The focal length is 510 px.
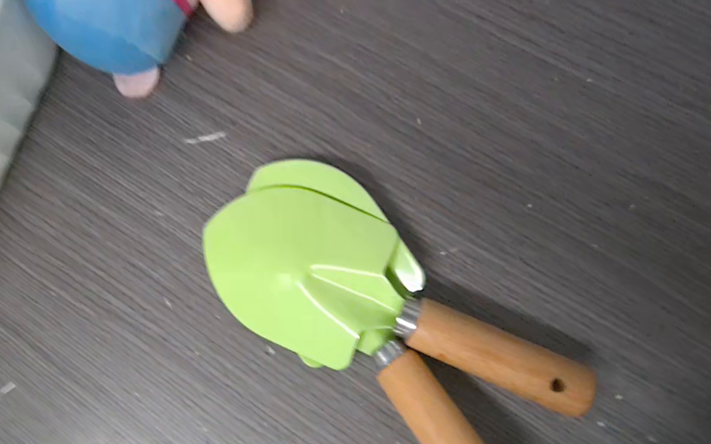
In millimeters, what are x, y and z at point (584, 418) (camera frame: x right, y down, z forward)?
(104, 86, 244)

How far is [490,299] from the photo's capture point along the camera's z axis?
0.26 meters

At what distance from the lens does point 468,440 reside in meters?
0.22

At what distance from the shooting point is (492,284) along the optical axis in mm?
257

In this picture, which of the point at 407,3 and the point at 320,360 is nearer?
the point at 320,360

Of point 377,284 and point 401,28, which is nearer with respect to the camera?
point 377,284

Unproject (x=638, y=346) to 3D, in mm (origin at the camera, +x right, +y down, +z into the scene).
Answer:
(127, 55, 249)

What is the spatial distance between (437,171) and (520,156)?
39mm

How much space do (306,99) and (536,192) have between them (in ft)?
0.40

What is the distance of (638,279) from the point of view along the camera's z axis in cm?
25.5

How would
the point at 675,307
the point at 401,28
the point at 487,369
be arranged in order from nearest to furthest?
the point at 487,369
the point at 675,307
the point at 401,28

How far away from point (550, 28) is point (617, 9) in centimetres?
3.1

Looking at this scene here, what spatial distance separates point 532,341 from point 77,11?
9.96 inches

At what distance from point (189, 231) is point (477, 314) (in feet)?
0.51

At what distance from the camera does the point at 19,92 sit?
257 mm

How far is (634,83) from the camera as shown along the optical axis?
27.3 cm

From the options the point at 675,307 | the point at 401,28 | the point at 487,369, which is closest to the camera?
the point at 487,369

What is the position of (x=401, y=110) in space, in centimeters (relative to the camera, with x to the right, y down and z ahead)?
(2.1, -5.2, 27.4)

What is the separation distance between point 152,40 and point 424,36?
0.447ft

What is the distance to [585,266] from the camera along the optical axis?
257 mm

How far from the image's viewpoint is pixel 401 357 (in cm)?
23.2

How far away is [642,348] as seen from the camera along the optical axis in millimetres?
249

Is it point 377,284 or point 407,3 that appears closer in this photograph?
point 377,284
